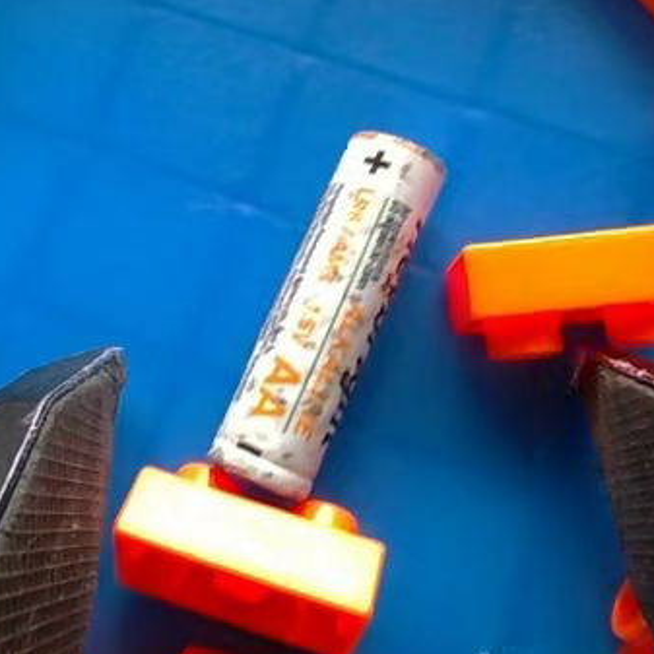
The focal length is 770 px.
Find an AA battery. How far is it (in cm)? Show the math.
Pixel: (328, 315)
Opposite edges: (254, 482), (403, 138)
Span in pixels = sqrt((403 - 254)**2 + (482 - 138)**2) = 375 px
True span ~ 5.1 cm
Depth = focal length * true span / span in pixels = 770 * 5.1 / 375 = 10.5 cm
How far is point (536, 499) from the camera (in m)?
0.110
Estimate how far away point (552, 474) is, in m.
0.110
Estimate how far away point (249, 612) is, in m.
0.097
